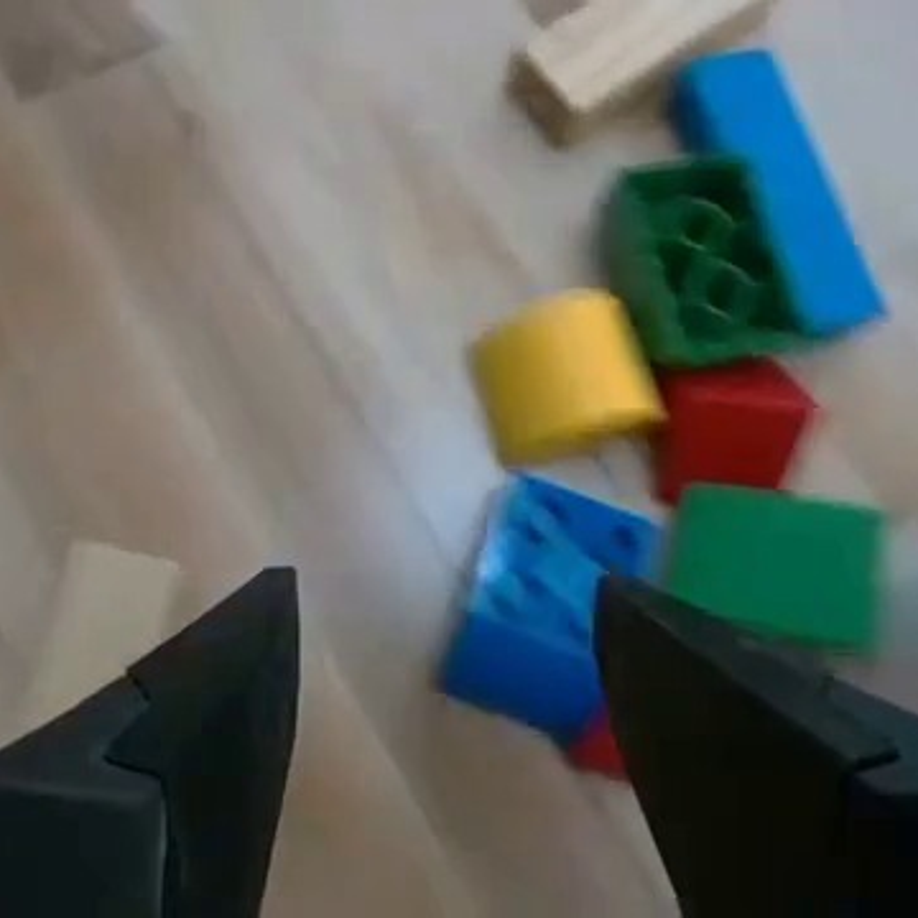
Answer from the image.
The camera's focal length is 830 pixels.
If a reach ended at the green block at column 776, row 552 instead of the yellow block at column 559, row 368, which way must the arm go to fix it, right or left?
Left.
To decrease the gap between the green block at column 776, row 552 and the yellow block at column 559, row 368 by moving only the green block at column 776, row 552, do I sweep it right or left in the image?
Left.
